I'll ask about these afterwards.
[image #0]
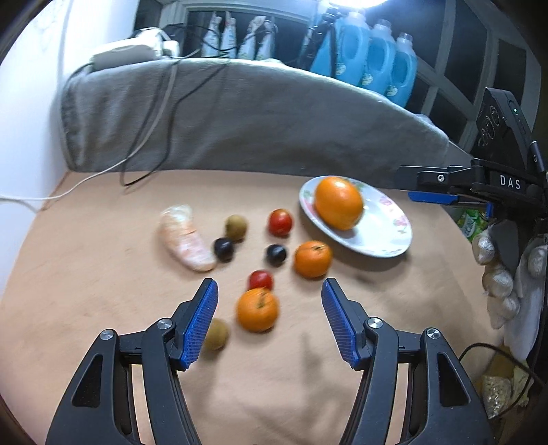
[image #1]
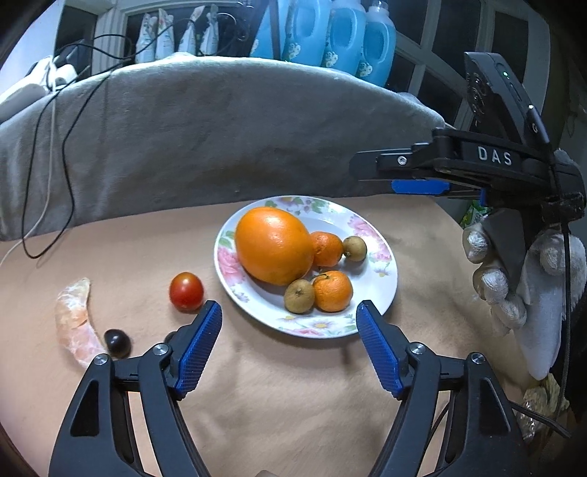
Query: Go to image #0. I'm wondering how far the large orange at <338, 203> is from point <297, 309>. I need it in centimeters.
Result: about 13.7 cm
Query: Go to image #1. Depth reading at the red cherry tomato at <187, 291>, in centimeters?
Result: about 16.5 cm
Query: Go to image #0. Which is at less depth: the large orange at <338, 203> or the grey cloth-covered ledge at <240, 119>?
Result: the large orange
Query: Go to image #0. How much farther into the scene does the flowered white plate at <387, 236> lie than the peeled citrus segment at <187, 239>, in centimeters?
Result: about 7.3 cm
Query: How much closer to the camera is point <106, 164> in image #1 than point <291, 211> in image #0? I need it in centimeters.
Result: 11.3 cm
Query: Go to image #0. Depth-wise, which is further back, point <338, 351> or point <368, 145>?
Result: point <368, 145>
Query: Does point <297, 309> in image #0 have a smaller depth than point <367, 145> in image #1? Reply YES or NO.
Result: YES
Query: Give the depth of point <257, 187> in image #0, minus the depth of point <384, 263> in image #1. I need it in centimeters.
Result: 11.1 cm
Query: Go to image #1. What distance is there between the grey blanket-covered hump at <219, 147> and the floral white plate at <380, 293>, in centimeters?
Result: about 23.0 cm
